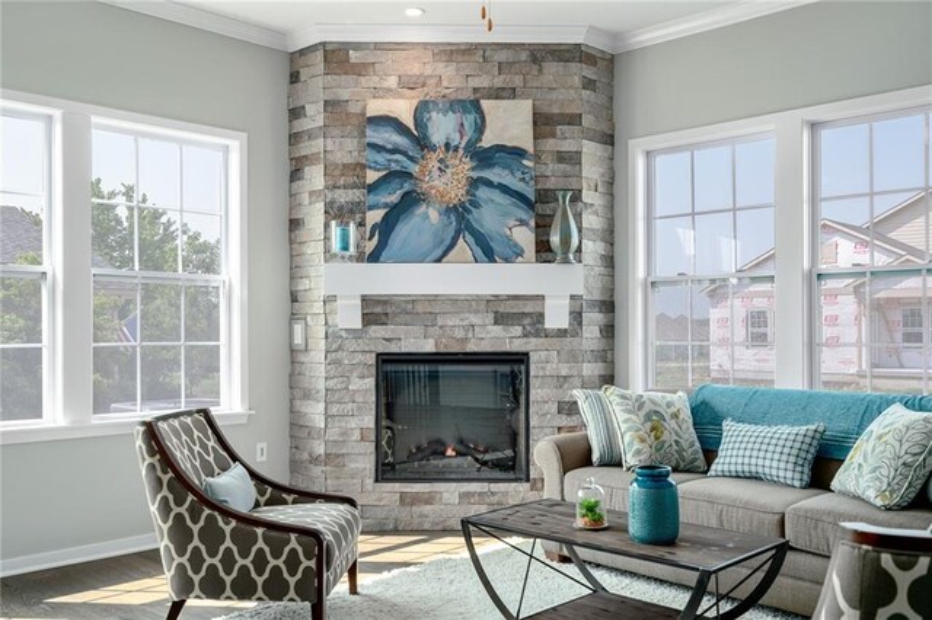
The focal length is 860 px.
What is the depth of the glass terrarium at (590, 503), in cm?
317.8
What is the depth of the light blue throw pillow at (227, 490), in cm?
356.1
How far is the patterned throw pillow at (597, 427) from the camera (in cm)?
441.8
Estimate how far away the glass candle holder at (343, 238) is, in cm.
514.8
